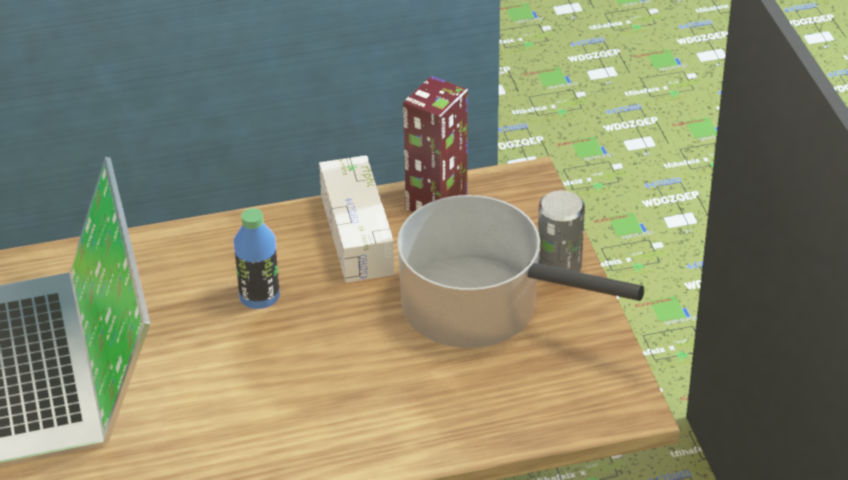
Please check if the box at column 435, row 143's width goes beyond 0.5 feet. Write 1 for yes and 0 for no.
0
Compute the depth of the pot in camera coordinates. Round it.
The pot sits about 10 feet away.
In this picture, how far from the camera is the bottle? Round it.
I'd say 9 feet.
